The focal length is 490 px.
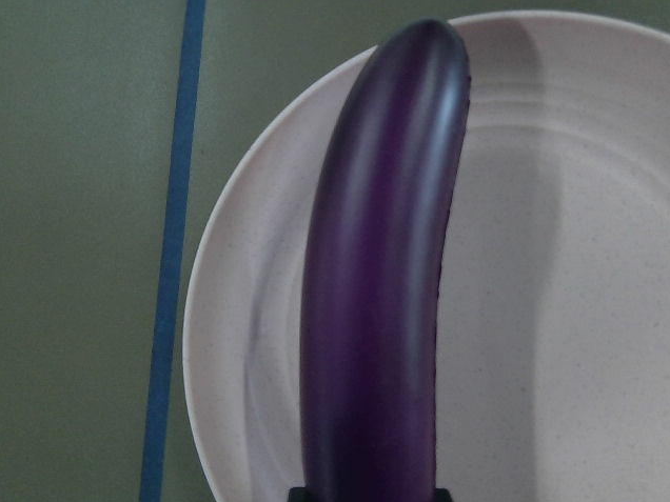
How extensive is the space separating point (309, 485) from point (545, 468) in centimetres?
9.2

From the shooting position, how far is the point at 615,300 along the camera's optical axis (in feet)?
0.581

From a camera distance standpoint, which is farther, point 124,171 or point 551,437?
point 124,171

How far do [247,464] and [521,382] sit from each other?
0.352 ft

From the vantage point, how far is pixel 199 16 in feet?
0.762

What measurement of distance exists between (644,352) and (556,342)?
0.029m

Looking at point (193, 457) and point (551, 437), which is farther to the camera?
point (193, 457)

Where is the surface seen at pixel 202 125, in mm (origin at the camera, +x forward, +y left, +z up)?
(224, 60, 57)

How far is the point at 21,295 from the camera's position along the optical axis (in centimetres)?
23.3

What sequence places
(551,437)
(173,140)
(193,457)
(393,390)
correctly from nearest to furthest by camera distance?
(393,390) < (551,437) < (193,457) < (173,140)

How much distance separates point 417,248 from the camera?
5.21 inches

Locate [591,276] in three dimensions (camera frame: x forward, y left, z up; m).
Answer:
(0.180, -0.094, -0.009)

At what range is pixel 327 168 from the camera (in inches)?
5.60

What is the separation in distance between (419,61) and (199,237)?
0.408 ft

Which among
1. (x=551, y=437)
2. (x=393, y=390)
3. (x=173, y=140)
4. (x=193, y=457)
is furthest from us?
(x=173, y=140)

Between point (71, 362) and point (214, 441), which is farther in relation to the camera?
point (71, 362)

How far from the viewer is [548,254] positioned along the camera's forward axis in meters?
0.184

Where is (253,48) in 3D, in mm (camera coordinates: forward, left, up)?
(224, 37, 92)

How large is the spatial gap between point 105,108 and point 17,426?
15.5cm

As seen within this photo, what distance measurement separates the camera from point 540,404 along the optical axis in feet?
0.584

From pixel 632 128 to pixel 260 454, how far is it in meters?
0.185

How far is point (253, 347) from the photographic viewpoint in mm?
195

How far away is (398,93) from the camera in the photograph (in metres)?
0.137
